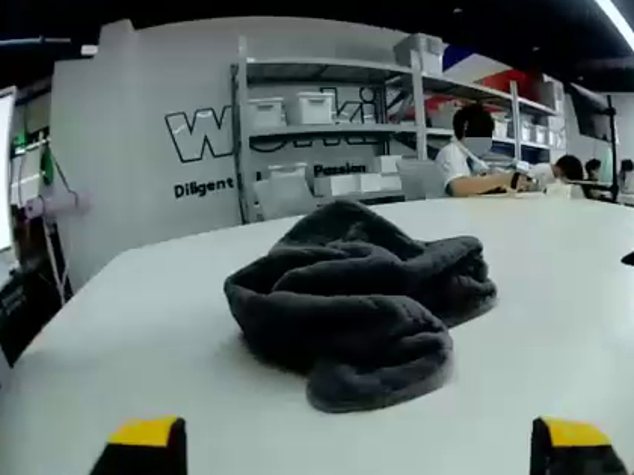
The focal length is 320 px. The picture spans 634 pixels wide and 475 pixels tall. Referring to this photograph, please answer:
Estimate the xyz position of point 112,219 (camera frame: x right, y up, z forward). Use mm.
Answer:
(-1714, 205, 2262)

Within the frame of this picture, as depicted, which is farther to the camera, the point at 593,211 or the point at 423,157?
the point at 423,157

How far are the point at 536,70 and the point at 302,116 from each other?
14.062 feet

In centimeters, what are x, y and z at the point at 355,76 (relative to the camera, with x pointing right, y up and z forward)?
(29.2, 150.0, 267.5)

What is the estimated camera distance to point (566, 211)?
3.115 feet

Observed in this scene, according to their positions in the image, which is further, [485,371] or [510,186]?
[510,186]

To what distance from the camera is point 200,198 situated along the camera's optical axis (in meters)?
2.55

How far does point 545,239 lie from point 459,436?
2.047 feet

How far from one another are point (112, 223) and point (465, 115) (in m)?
2.70

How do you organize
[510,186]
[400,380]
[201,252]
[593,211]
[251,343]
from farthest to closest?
[510,186]
[593,211]
[201,252]
[251,343]
[400,380]

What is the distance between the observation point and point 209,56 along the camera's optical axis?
2.37m

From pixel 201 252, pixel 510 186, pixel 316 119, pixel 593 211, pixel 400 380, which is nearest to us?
pixel 400 380

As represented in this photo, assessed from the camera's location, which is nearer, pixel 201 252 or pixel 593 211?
pixel 201 252

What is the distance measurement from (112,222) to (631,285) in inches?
116.00

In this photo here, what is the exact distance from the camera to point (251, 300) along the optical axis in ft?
0.92

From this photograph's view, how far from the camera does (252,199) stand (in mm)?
2435

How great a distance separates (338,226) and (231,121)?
8.150 ft

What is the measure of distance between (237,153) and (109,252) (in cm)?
136.8

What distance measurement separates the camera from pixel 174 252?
881 mm

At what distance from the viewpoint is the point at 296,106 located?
2211 mm

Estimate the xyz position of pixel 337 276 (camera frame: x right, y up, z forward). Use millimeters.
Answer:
(18, -36, 290)

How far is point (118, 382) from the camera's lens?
0.855 feet

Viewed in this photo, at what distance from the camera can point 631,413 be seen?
11.4 centimetres
